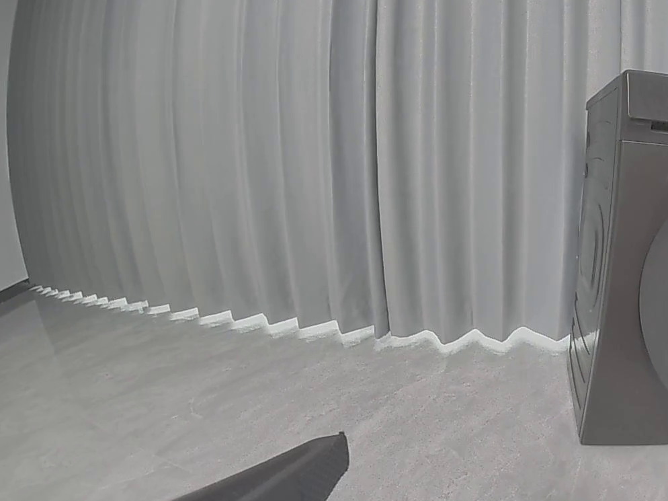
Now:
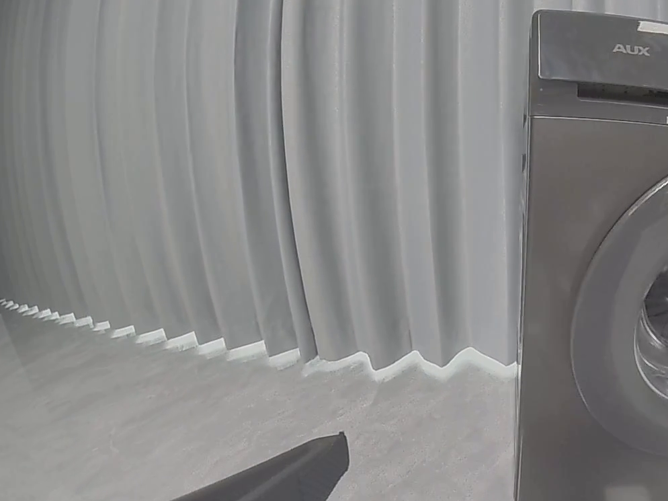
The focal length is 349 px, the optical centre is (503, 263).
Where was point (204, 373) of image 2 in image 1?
[277, 349]
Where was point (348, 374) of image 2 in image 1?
[417, 348]
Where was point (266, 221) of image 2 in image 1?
[351, 212]
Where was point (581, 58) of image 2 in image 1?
[654, 105]
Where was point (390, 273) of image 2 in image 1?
[461, 260]
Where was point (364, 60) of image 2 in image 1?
[449, 79]
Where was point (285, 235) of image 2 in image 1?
[372, 224]
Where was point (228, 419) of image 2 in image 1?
[312, 386]
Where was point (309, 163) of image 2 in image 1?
[396, 164]
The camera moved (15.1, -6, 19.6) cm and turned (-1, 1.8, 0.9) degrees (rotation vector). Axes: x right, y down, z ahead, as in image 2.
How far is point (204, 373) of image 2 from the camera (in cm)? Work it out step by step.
Match in image 1: (277, 349)
Lens distortion: too large to triangulate
Estimated depth ≈ 93.7 cm
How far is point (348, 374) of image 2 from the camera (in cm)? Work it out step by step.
Match in image 1: (417, 348)
Lens distortion: too large to triangulate
Estimated depth ≈ 102.8 cm
